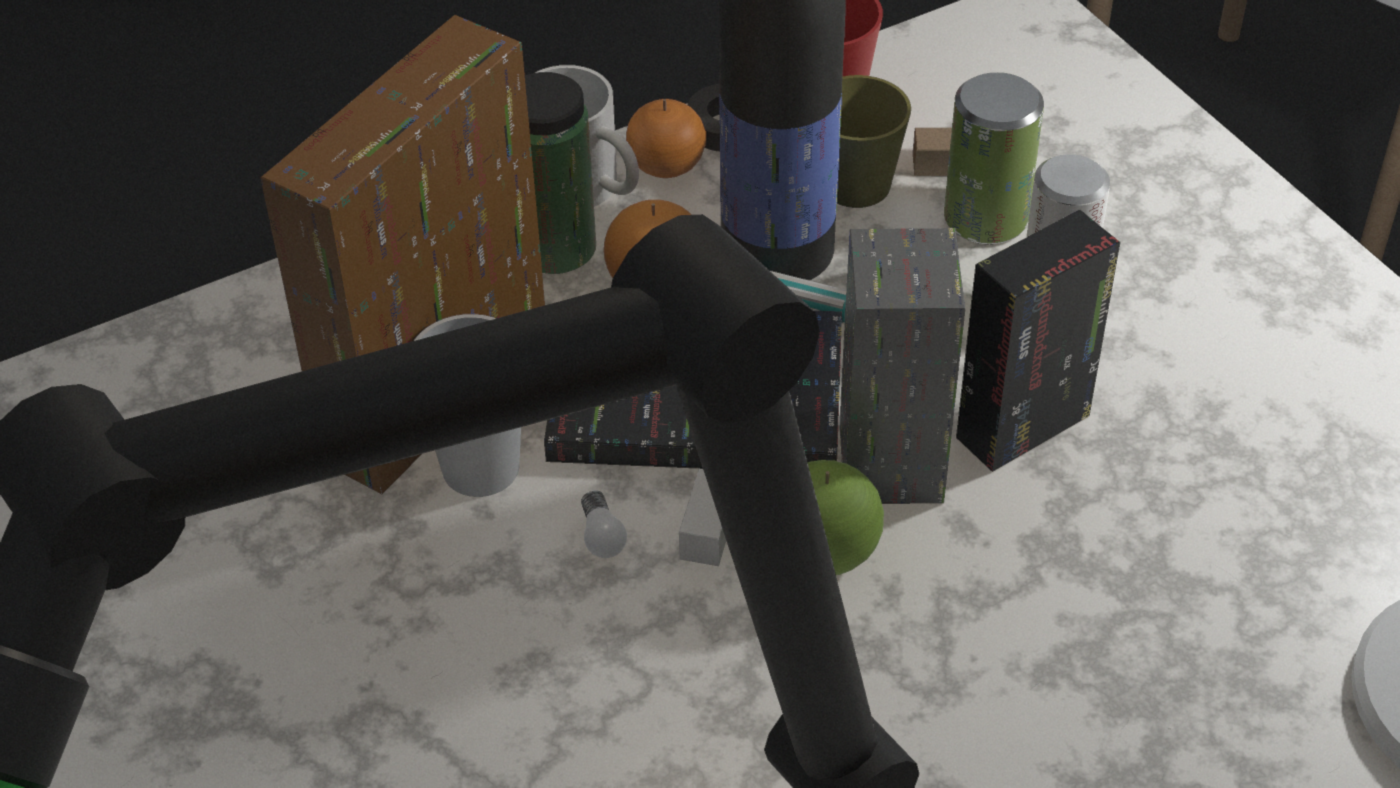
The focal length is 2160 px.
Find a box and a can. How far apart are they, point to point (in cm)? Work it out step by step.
Box: at (1035, 338), depth: about 142.8 cm
Can: at (993, 157), depth: about 159.6 cm
Offset across the image: about 13.8 cm
Depth offset = 159.6 - 142.8 = 16.8 cm
Straight-line distance = sqrt(offset across the image^2 + depth offset^2) = sqrt(13.8^2 + 16.8^2) = 21.7 cm
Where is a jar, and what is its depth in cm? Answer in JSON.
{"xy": [561, 171], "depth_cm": 156.8}
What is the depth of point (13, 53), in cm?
286.7
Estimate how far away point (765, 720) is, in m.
1.37
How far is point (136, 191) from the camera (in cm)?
267.5
